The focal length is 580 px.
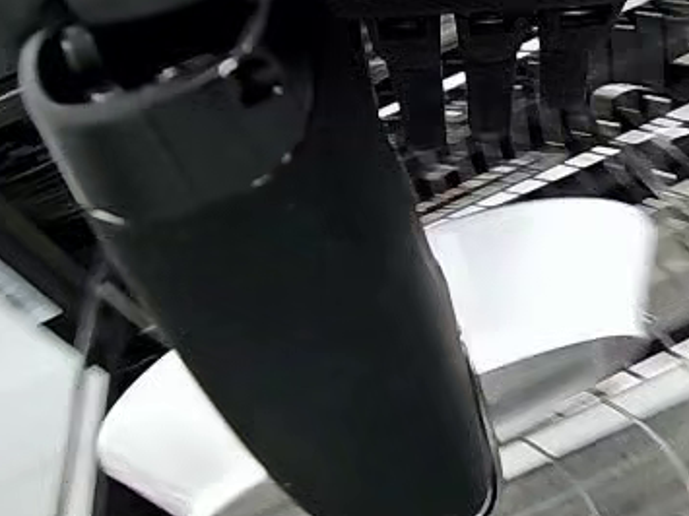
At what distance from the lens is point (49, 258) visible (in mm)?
352

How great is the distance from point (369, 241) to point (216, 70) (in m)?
0.03

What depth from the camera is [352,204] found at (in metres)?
0.06

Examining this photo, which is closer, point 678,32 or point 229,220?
point 229,220

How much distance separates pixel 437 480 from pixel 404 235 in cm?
4.4

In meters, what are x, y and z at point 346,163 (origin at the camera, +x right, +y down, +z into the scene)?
(0.000, -0.010, 0.061)

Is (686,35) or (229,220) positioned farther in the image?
(686,35)

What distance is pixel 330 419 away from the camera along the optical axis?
7.9 centimetres

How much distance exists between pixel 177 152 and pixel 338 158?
0.051 ft

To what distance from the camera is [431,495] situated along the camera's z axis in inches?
3.73

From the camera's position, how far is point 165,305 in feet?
0.22

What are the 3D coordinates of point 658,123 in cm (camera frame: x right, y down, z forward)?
(19.5, -8.4, 33.3)

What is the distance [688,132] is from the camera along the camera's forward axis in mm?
333

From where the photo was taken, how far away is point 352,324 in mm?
70

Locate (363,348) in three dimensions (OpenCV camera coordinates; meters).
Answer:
(0.003, 0.011, 0.072)

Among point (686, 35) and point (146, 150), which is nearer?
point (146, 150)

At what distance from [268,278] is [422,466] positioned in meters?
0.04

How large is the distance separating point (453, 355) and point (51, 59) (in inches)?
2.39

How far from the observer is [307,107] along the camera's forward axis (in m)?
0.06

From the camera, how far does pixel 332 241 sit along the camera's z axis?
0.206ft

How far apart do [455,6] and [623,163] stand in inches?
12.88
